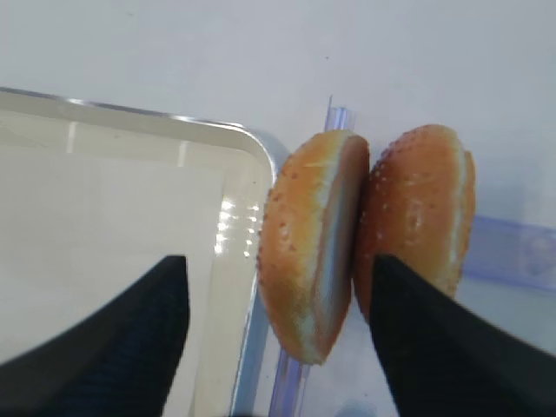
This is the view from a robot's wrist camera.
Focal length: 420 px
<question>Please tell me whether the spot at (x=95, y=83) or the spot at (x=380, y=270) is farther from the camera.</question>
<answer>The spot at (x=95, y=83) sits farther back.</answer>
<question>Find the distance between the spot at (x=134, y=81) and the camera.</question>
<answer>Estimated at 0.263 metres.</answer>
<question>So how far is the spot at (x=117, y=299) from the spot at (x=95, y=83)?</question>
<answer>Around 0.212 metres.</answer>
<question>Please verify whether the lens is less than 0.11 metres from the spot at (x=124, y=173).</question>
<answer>no</answer>
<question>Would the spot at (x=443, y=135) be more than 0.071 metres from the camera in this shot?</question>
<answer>yes</answer>
